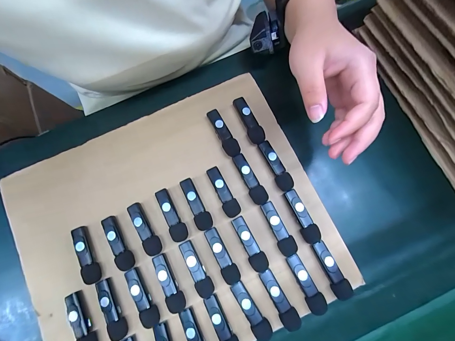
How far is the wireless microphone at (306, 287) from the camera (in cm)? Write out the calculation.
Edge pixels: (292, 254), (322, 314)
Real size parallel to the image plane ≈ 7.4 cm
Size in the image = √((322 - 292)² + (314 - 254)²) = 67 px
Focal length ≈ 230 px
Depth = focal length × real size / size in the image = 230 × 7.4 / 67 = 25.4 cm
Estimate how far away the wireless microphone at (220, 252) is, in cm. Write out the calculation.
Edge pixels: (208, 229), (235, 283)
Real size parallel to the image plane ≈ 6.8 cm
Size in the image = √((235 - 208)² + (283 - 229)²) = 60 px
Depth = focal length × real size / size in the image = 230 × 6.8 / 60 = 26.1 cm
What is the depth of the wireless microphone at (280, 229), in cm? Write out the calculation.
Edge pixels: (265, 203), (292, 255)
Real size parallel to the image plane ≈ 6.8 cm
Size in the image = √((292 - 265)² + (255 - 203)²) = 59 px
Depth = focal length × real size / size in the image = 230 × 6.8 / 59 = 26.5 cm
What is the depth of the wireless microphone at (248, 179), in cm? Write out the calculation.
Edge pixels: (234, 156), (264, 203)
Real size parallel to the image plane ≈ 6.8 cm
Size in the image = √((264 - 234)² + (203 - 156)²) = 56 px
Depth = focal length × real size / size in the image = 230 × 6.8 / 56 = 27.9 cm
